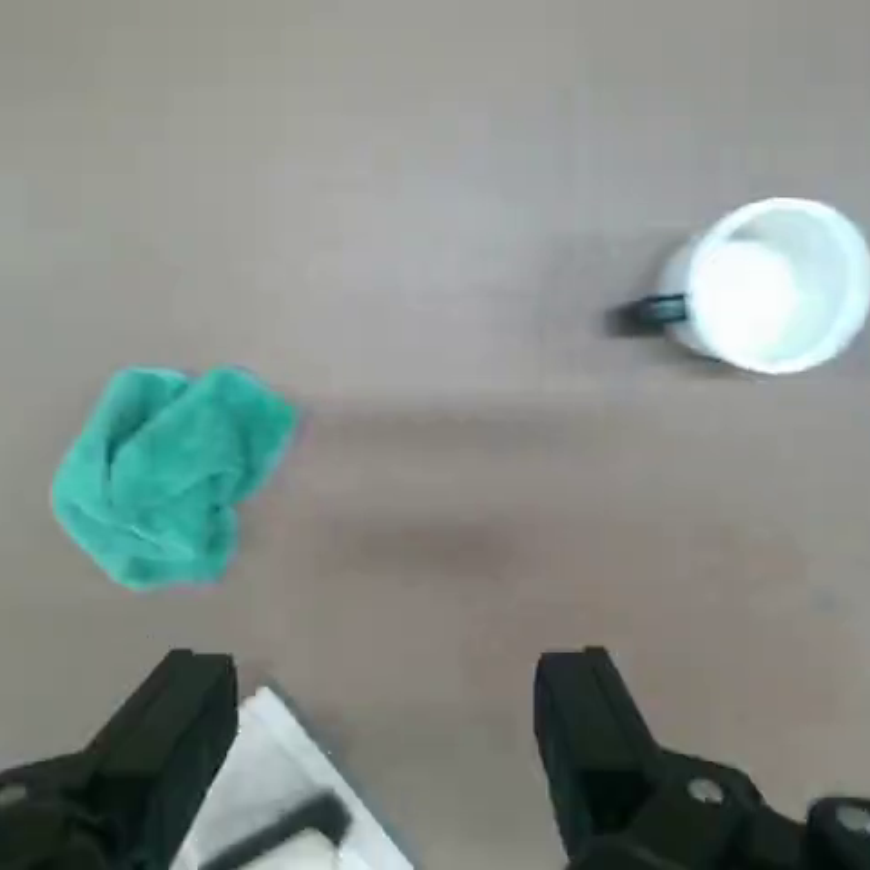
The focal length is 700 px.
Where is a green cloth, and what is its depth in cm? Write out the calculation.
Position in the image: (173, 448)
Edges: (112, 576), (217, 369)
Apparent size = √((217 - 112)² + (576 - 369)²) = 232 px
Actual size ≈ 16.0 cm
Distance from the camera = focal length × actual size / apparent size = 700 × 16.0 / 232 = 48.3 cm
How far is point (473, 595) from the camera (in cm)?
51.1
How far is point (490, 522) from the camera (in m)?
0.50
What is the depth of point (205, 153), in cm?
46.4
